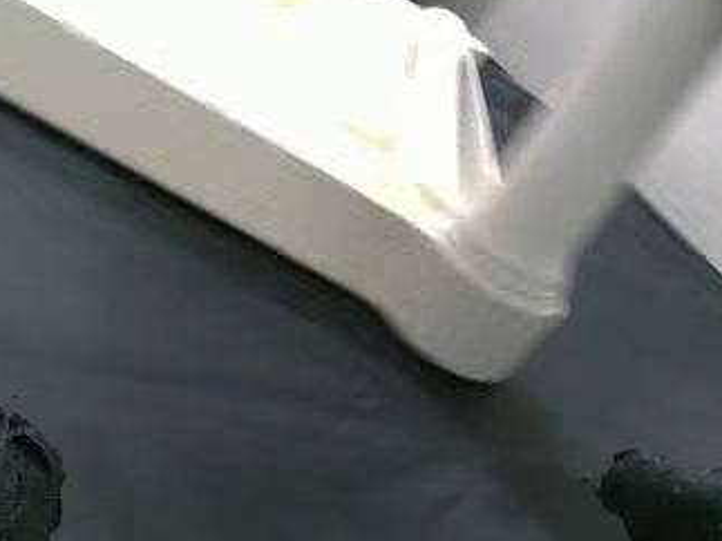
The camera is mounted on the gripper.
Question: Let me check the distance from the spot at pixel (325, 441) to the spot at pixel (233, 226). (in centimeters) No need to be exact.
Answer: 11 cm

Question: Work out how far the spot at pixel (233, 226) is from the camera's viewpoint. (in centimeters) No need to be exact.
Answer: 35 cm

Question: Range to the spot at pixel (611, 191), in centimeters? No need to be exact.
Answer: 33 cm

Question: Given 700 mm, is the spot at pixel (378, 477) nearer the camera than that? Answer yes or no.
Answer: Yes

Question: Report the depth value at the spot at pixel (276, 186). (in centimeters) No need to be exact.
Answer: 34 cm

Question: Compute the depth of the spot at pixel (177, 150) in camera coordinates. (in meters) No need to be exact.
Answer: 0.33 m

